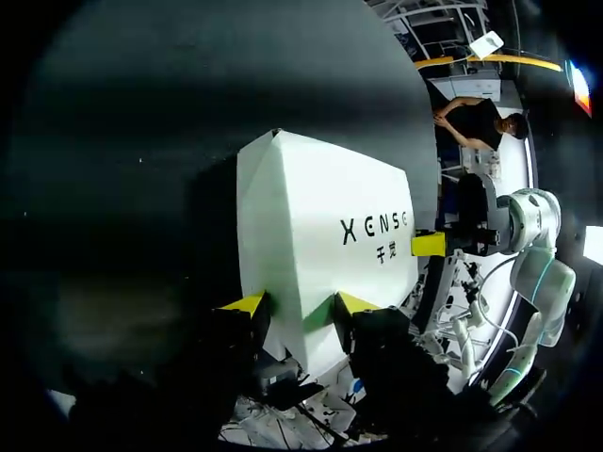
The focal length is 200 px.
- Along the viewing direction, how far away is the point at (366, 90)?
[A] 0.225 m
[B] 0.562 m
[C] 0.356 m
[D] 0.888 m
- A
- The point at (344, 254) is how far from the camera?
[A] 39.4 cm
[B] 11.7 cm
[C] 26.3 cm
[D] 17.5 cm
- B
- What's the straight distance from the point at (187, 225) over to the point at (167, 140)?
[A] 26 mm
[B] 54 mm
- B
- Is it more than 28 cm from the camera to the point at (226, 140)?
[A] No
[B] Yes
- A
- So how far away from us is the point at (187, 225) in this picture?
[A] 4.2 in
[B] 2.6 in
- A
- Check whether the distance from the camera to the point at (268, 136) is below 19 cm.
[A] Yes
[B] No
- A
